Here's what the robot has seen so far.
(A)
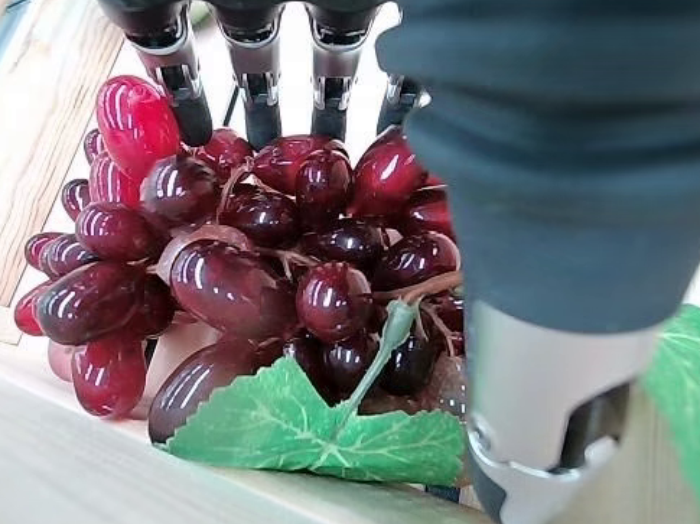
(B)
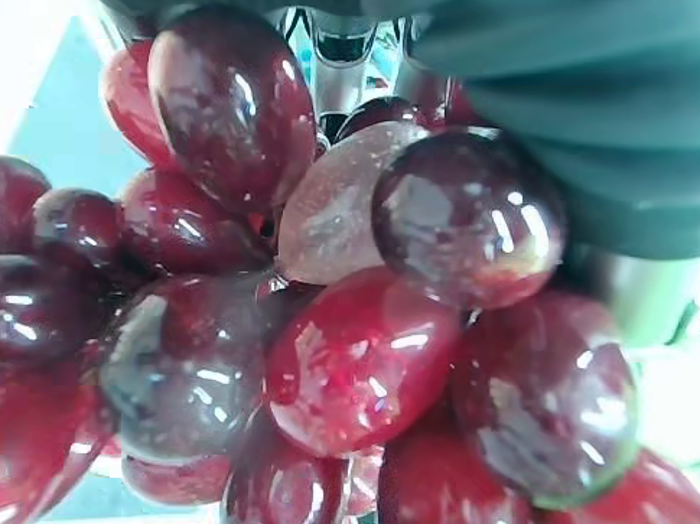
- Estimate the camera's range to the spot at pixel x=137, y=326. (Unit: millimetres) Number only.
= 78
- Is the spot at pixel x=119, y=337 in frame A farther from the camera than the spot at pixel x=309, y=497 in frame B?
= Yes.
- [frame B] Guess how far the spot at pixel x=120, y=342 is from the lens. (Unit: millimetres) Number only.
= 78
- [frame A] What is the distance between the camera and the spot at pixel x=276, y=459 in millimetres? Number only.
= 94
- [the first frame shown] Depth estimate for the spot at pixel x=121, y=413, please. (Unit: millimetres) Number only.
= 116
